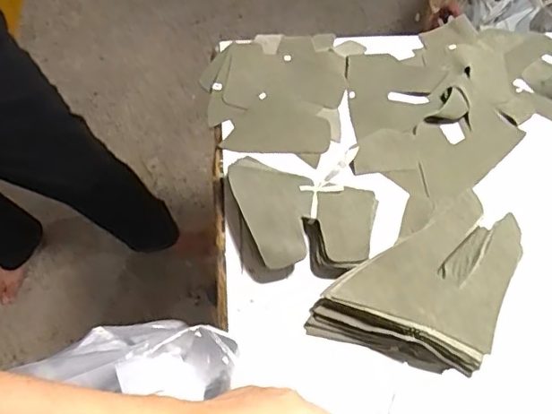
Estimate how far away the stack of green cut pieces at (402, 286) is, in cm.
55.3
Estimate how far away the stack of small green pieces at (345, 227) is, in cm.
57.7
